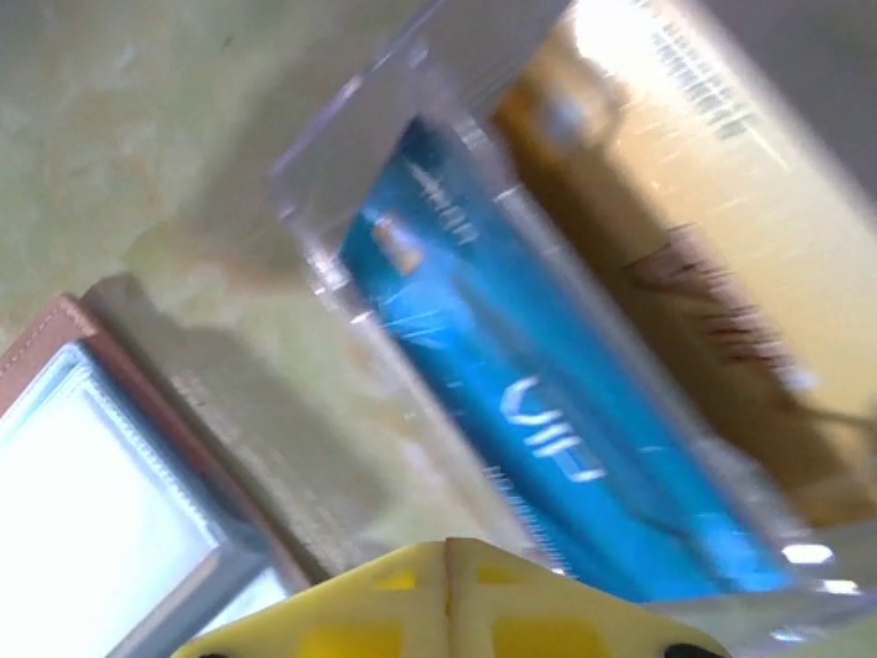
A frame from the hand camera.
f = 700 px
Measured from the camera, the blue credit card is 12.2 cm away.
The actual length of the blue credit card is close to 8.9 cm.
